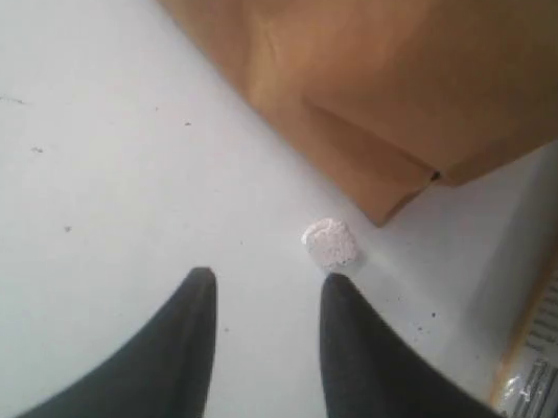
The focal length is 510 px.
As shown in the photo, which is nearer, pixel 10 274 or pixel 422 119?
pixel 422 119

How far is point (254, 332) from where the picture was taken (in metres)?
0.189

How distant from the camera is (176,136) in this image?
0.691 ft

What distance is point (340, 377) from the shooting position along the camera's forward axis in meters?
0.101

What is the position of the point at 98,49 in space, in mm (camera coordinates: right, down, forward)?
(-78, -69, 221)

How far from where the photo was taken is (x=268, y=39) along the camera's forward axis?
6.31 inches

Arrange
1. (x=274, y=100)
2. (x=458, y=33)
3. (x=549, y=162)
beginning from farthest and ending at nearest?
(x=549, y=162), (x=274, y=100), (x=458, y=33)

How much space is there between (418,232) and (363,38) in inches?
3.91

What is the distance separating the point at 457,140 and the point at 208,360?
82 millimetres

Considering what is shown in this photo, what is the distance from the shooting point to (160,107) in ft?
0.703

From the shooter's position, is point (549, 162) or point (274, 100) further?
point (549, 162)

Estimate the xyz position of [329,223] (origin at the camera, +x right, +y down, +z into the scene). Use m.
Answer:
(0.020, 0.005, 0.199)

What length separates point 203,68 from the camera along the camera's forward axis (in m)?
0.221

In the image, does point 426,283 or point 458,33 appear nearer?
point 458,33

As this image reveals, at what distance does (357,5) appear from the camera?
0.410 feet

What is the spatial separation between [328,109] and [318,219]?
0.202ft

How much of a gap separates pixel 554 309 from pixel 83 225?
6.85 inches

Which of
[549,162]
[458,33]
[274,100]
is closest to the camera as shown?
[458,33]

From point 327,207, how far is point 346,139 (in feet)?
0.163

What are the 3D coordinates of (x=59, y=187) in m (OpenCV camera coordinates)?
(-0.086, -0.008, 0.201)

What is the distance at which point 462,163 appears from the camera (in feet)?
0.460

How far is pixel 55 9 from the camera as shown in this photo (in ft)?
0.738

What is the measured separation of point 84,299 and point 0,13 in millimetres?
134
